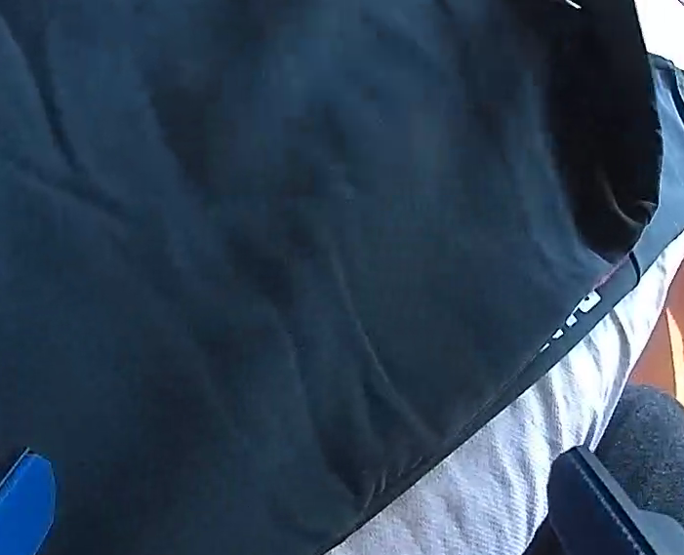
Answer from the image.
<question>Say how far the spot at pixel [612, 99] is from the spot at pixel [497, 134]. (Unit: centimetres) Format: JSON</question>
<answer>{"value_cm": 11.8}</answer>
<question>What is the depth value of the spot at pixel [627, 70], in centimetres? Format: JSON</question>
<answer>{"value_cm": 34.0}</answer>
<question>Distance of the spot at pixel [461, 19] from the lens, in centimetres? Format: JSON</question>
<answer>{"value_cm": 31.8}</answer>
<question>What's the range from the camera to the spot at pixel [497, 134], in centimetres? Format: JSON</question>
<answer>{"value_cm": 29.2}</answer>
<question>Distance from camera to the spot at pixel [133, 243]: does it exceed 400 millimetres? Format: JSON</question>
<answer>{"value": false}</answer>
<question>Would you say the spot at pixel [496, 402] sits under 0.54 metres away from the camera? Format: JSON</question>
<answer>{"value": true}</answer>
